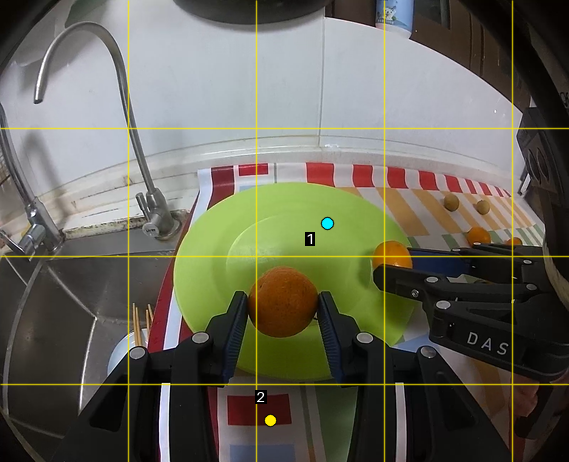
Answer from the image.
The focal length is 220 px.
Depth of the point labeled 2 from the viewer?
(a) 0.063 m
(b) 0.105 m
(b)

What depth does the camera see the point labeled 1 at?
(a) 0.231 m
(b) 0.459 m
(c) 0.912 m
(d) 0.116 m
(a)

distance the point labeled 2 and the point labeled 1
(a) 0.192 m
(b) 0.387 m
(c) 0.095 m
(a)

